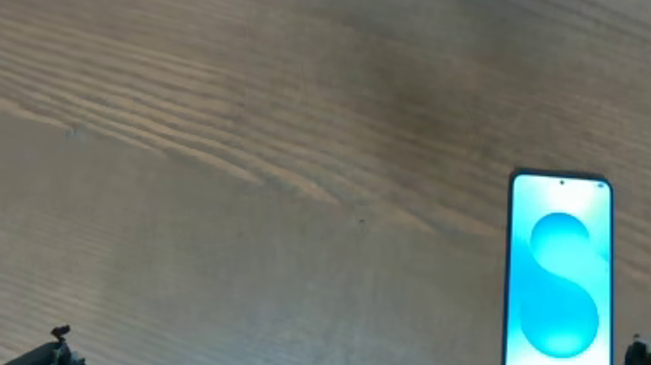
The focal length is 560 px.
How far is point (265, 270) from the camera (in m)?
0.409
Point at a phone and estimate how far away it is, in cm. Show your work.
Position in the image: (556, 332)
Endpoints: (506, 286), (612, 286)
Apparent size = 612 − 506 = 106 px
Real size ≈ 7.6 cm
Distance from the camera = focal length × real size / apparent size = 560 × 7.6 / 106 = 40.2 cm
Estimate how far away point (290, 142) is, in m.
0.432
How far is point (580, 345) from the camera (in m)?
0.389
